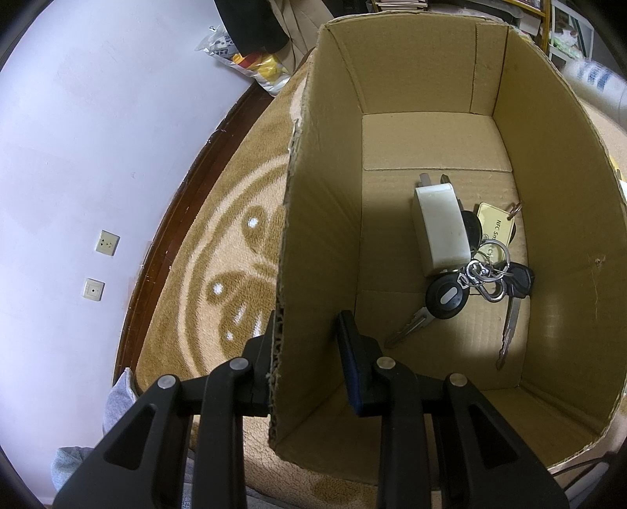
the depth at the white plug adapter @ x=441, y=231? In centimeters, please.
11.6 centimeters

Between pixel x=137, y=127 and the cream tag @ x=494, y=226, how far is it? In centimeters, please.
99.9 centimeters

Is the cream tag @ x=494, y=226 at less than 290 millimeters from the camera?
yes

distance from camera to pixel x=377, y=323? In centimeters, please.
15.5 centimeters

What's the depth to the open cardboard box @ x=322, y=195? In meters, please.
0.105 meters

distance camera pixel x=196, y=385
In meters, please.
0.067 meters

